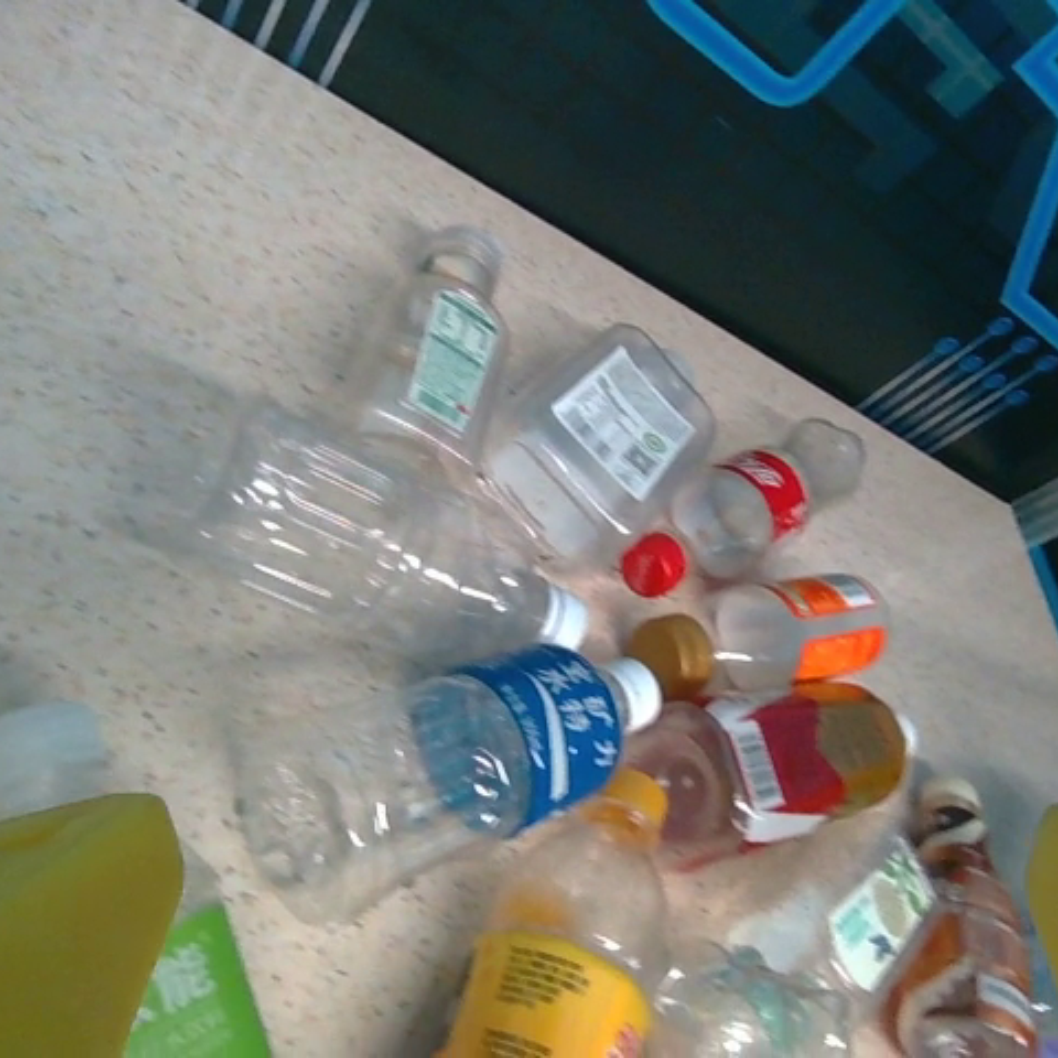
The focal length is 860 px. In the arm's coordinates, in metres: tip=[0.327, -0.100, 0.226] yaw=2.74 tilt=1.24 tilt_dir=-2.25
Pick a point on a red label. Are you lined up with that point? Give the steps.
Red label: at (761, 468)
Going straight down, the gripper lands at: (165, 1016)
Gap right in the picture ≈ 0.226 m
Gap up in the picture ≈ 0.288 m
Picture right, in the arm's axes = (cos(yaw), sin(yaw)) = (cos(2.74), sin(2.74)) = (-0.920, 0.391)
Picture up, in the arm's axes = (-sin(yaw), cos(yaw)) = (-0.391, -0.920)
Move = gap right · picture right + gap up · picture up = 0.226 · (-0.920, 0.391) + 0.288 · (-0.391, -0.920) = (-0.321, -0.177) m
Goal = tip + move = (0.327, -0.100) + (-0.321, -0.177) = (0.006, -0.277) m
Length of the move = √((-0.321)² + (-0.177)²) = 0.367 m
Lined up (within 0.02 m)? 0.367 ≥ 0.02, so no
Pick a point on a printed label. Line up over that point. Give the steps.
Printed label: at (624, 424)
Going straight down, the gripper lands at: (165, 1016)
Gap right in the picture ≈ 0.138 m
Gap up in the picture ≈ 0.275 m
Picture right, in the arm's axes = (cos(yaw), sin(yaw)) = (cos(2.74), sin(2.74)) = (-0.920, 0.391)
Picture up, in the arm's axes = (-sin(yaw), cos(yaw)) = (-0.391, -0.920)
Move = gap right · picture right + gap up · picture up = 0.138 · (-0.920, 0.391) + 0.275 · (-0.391, -0.920) = (-0.234, -0.199) m
Goal = tip + move = (0.327, -0.100) + (-0.234, -0.199) = (0.093, -0.299) m
Length of the move = √((-0.234)² + (-0.199)²) = 0.307 m
Already lined up (within 0.02 m)? 0.307 ≥ 0.02, so no
